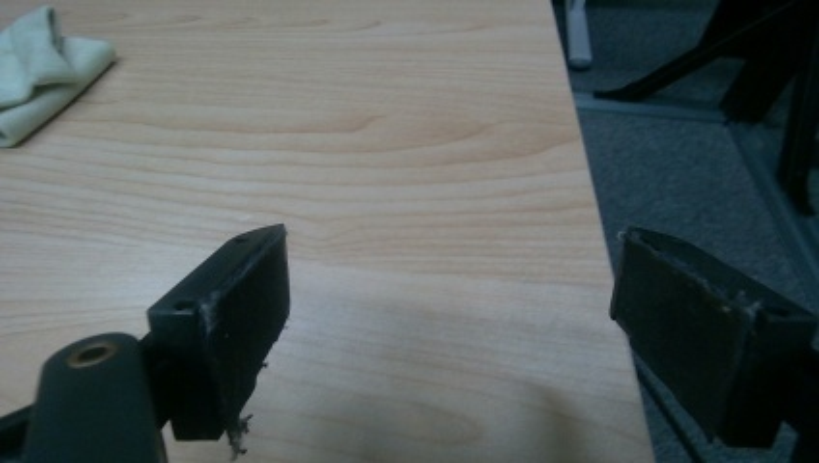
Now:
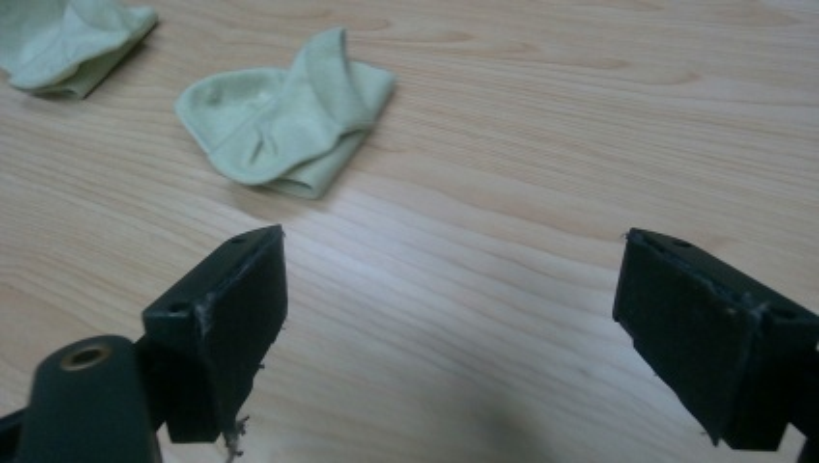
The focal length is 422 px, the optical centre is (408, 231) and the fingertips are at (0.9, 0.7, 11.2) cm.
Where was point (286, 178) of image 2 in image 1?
out of view
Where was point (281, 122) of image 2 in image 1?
out of view
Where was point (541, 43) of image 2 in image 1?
[261, 15]
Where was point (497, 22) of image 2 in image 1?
[225, 5]
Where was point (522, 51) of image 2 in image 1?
[243, 22]
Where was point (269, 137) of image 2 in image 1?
out of view
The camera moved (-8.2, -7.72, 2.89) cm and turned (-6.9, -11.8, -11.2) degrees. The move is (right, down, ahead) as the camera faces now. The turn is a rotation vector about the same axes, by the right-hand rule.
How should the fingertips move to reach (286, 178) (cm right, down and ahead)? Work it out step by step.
In image 1: out of view, so can't triangulate
Depth by eye ≈ 17.9 cm
Right of the camera = (x − centre x) × depth ÷ focal length = (286 − 408) × 17.9 ÷ 422 = -5.2 cm
Down from the camera = (y − centre y) × depth ÷ focal length = (178 − 231) × 17.9 ÷ 422 = -2.2 cm
Offset = (right, down, depth) − fingertips = (-5.2, -2.2, 17.9) − (0.9, 0.7, 11.2) = (-6.1, -2.9, 6.7) cm
If I closed now, would that point be between the fingertips? no
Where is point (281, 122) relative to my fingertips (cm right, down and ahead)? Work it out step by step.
In image 1: out of view, so can't triangulate
Depth by eye ≈ 18.9 cm
Right of the camera = (x − centre x) × depth ÷ focal length = (281 − 408) × 18.9 ÷ 422 = -5.7 cm
Down from the camera = (y − centre y) × depth ÷ focal length = (122 − 231) × 18.9 ÷ 422 = -4.9 cm
Offset = (right, down, depth) − fingertips = (-5.7, -4.9, 18.9) − (0.9, 0.7, 11.2) = (-6.6, -5.6, 7.7) cm
If I closed now, would that point be between the fingertips? no
